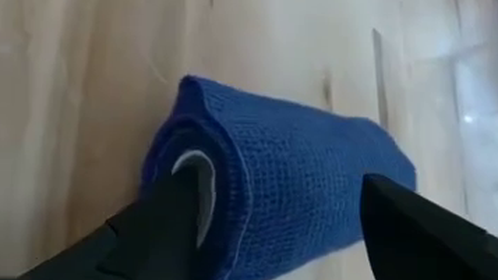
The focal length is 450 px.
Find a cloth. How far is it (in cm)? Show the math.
Position in the image: (292, 152)
Endpoints: (239, 91), (313, 258)
Size in pixels = √((313 - 239)² + (258 - 91)²) = 183 px
Actual size ≈ 4.8 cm
Depth = focal length · actual size / size in pixels = 450 · 4.8 / 183 = 11.8 cm
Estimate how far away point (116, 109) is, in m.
0.12
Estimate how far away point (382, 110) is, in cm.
24.4
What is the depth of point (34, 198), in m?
0.10
